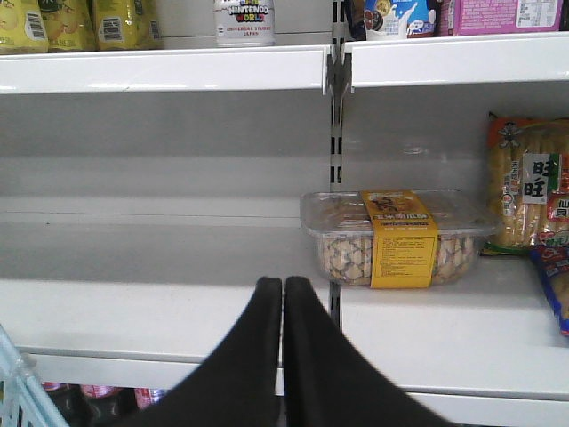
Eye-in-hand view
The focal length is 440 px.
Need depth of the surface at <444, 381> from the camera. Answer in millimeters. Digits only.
410
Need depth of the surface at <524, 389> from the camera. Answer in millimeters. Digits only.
396
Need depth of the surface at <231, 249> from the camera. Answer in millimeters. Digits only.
696
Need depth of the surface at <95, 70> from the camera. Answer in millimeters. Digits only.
357
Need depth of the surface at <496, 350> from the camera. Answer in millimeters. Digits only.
448
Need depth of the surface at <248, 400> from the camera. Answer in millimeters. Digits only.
64
